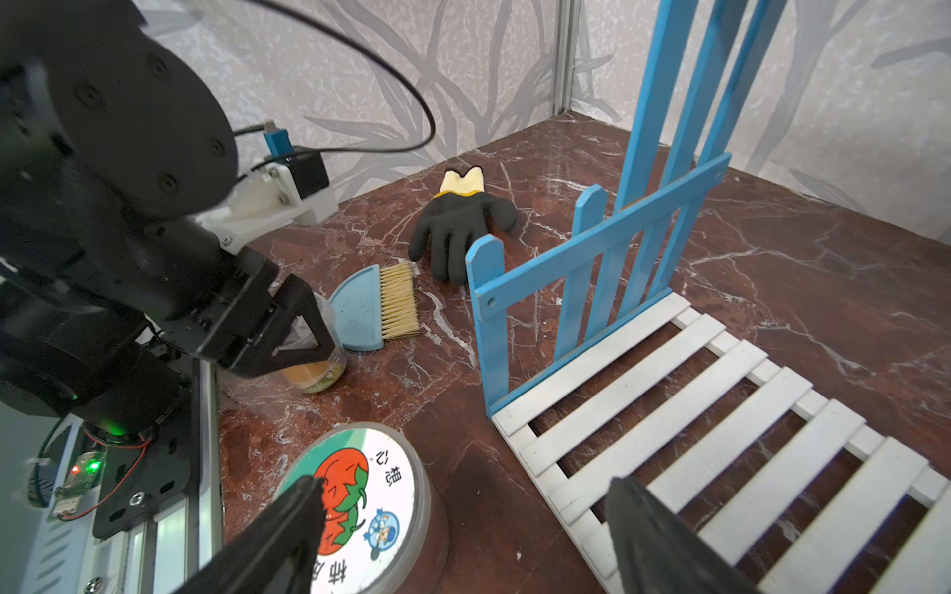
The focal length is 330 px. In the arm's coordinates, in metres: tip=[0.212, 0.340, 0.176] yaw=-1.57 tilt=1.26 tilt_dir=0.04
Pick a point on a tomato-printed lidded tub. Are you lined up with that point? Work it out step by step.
Tomato-printed lidded tub: pixel (355, 498)
Spot straight below the gripper: (501, 586)
Gap right in the picture ≈ -0.070 m
Gap up in the picture ≈ 0.023 m
Picture right, in the arm's axes = (cos(yaw), sin(yaw)) = (cos(-1.57), sin(-1.57)) = (0.001, -1.000)
Picture up, in the arm's axes = (-sin(yaw), cos(yaw)) = (1.000, 0.001)
Move = gap right * picture right + gap up * picture up = -0.070 * (0.001, -1.000) + 0.023 * (1.000, 0.001) = (0.023, 0.070) m
Target = tip + move = (0.212, 0.340) + (0.023, 0.070) = (0.235, 0.410) m
Length of the move = sqrt(0.023^2 + 0.070^2) = 0.074 m
Lined up (within 0.02 m)? 0.074 >= 0.02, so no
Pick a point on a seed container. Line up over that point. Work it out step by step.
Seed container: pixel (315, 368)
Spot straight below the gripper: (501, 586)
Gap right in the picture ≈ -0.145 m
Gap up in the picture ≈ 0.131 m
Picture right, in the arm's axes = (cos(yaw), sin(yaw)) = (cos(-1.57), sin(-1.57)) = (0.001, -1.000)
Picture up, in the arm's axes = (-sin(yaw), cos(yaw)) = (1.000, 0.001)
Move = gap right * picture right + gap up * picture up = -0.145 * (0.001, -1.000) + 0.131 * (1.000, 0.001) = (0.131, 0.145) m
Target = tip + move = (0.212, 0.340) + (0.131, 0.145) = (0.343, 0.485) m
Length of the move = sqrt(0.131^2 + 0.145^2) = 0.195 m
Lined up before moving (within 0.02 m)? 0.195 >= 0.02, so no
